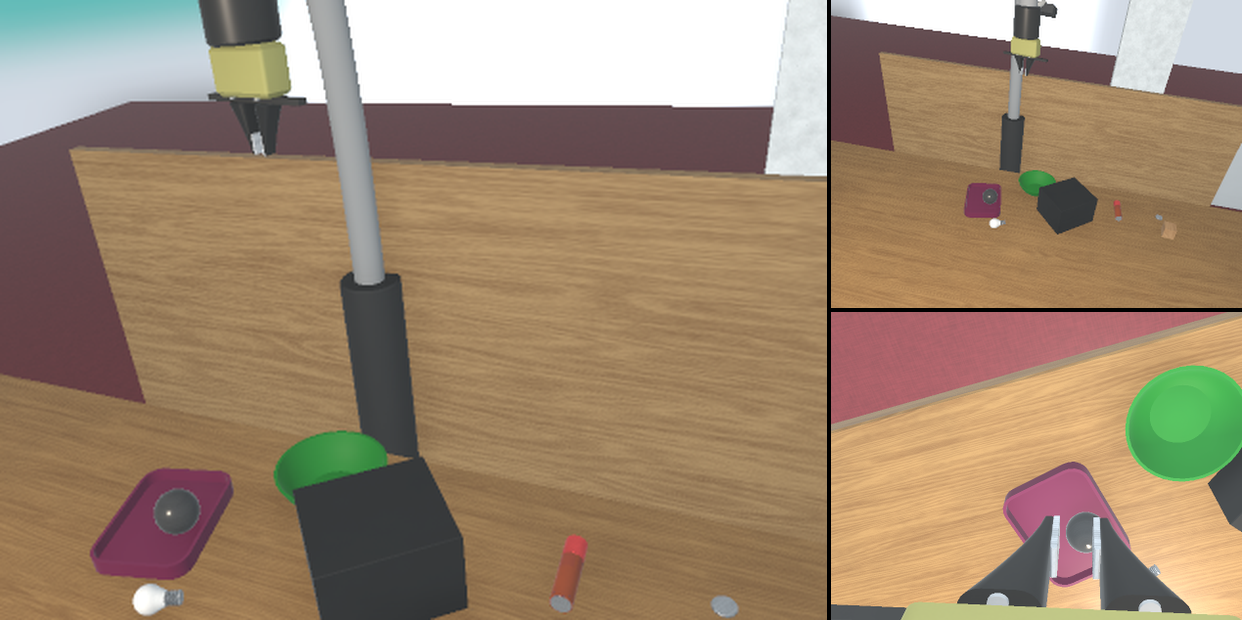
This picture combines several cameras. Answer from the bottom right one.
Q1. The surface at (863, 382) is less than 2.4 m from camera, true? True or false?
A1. true

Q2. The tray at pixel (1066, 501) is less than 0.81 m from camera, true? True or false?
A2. true

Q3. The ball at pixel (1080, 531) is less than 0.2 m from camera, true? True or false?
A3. false

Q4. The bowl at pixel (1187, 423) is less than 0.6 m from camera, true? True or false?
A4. true

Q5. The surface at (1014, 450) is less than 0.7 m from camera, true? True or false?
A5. true

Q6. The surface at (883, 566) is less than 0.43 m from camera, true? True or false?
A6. false

